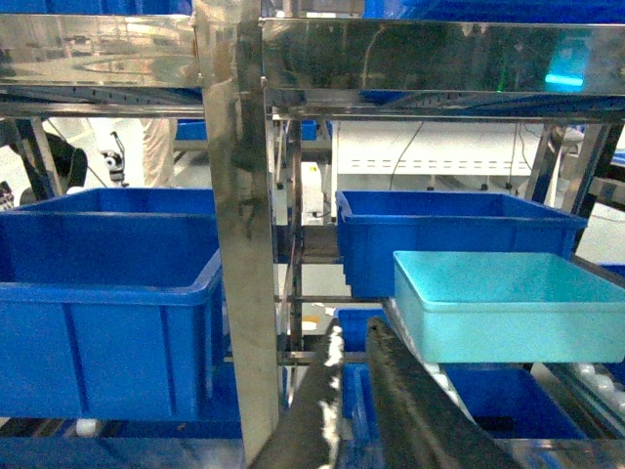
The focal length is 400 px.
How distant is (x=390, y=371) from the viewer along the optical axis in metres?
0.080

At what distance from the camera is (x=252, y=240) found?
0.913 ft

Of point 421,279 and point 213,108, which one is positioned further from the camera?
point 421,279

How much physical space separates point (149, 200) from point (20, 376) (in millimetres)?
690

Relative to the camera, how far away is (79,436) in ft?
1.508

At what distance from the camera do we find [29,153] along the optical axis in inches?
42.42

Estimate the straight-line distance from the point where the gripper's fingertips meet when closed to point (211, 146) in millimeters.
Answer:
196

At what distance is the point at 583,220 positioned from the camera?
77.6cm

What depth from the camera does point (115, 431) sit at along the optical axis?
1.591 feet

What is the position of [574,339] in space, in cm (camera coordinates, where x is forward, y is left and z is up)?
(56.9, -36.9, -14.1)

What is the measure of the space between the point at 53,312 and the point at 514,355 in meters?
0.590

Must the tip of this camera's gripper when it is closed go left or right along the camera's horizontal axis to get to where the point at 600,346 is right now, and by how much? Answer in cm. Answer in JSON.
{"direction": "right", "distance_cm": 40.1}

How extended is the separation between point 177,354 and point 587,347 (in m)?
0.565

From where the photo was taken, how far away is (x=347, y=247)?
80.5 centimetres

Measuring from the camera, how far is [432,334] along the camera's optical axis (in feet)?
1.851

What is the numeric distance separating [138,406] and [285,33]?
427mm

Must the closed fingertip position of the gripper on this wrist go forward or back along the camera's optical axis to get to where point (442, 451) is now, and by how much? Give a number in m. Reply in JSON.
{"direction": "back", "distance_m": 0.039}

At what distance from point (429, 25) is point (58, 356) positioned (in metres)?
0.471

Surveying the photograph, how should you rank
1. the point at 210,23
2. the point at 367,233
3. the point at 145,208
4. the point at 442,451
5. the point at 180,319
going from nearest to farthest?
the point at 442,451, the point at 210,23, the point at 180,319, the point at 367,233, the point at 145,208

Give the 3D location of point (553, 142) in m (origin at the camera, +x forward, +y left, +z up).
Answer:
(0.997, -0.590, 0.253)

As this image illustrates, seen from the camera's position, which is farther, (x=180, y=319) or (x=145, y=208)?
(x=145, y=208)

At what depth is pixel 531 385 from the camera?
0.914 meters

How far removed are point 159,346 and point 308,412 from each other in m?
0.404

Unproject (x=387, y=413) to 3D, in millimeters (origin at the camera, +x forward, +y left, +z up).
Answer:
(86, -15, -38)

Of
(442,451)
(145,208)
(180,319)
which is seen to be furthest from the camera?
(145,208)

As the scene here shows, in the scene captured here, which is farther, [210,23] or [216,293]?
[216,293]

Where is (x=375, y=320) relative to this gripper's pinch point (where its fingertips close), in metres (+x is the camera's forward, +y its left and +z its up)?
(0.034, -0.010, -0.004)
